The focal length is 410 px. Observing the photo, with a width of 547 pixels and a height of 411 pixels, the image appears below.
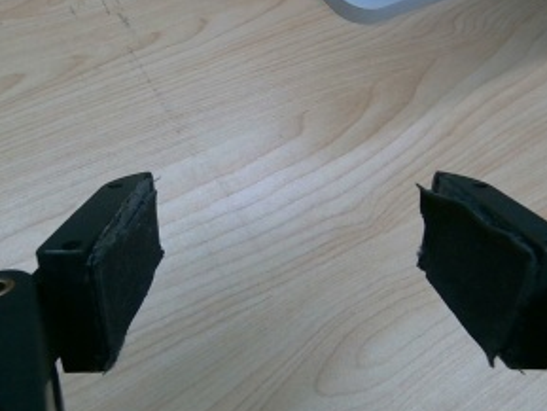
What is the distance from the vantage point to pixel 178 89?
9.46 inches

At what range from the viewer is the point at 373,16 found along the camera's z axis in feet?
0.942

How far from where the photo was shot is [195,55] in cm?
25.5

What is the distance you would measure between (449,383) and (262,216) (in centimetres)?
11.4

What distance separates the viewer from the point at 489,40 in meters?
0.297

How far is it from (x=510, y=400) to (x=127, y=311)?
176 millimetres

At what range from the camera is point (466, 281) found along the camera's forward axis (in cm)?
9.0

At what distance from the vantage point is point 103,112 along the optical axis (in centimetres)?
22.6

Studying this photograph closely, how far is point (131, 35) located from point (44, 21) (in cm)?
5.5

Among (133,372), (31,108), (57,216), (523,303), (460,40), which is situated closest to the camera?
(523,303)

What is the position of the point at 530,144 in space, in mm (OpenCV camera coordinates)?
(157, -37, 253)

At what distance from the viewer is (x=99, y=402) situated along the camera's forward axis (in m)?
0.159

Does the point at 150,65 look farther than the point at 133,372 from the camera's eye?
Yes

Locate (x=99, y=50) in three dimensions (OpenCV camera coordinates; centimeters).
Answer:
(-10.6, -9.4, 24.8)

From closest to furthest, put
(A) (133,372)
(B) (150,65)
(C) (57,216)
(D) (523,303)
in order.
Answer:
(D) (523,303)
(A) (133,372)
(C) (57,216)
(B) (150,65)

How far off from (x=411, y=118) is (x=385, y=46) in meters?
0.062

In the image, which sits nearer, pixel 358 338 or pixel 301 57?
pixel 358 338

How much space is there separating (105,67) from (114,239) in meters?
0.198

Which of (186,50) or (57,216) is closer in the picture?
(57,216)

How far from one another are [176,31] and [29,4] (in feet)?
0.314

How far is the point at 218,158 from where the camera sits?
0.726ft

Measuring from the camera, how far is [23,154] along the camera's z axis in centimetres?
20.8

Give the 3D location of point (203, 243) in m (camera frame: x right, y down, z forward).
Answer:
(-0.034, 0.018, 0.197)
